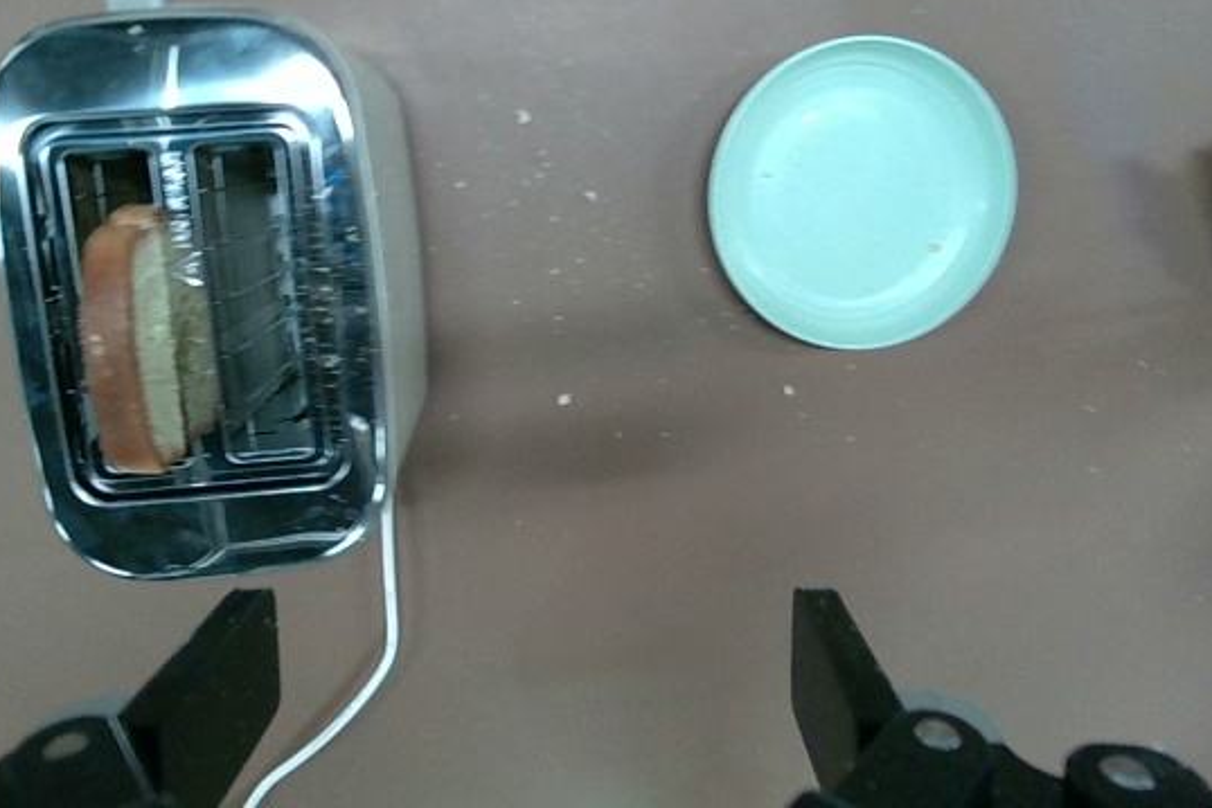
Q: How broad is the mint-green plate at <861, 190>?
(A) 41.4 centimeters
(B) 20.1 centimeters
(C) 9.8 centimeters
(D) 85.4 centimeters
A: (B) 20.1 centimeters
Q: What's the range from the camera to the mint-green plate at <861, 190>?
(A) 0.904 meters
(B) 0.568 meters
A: (B) 0.568 meters
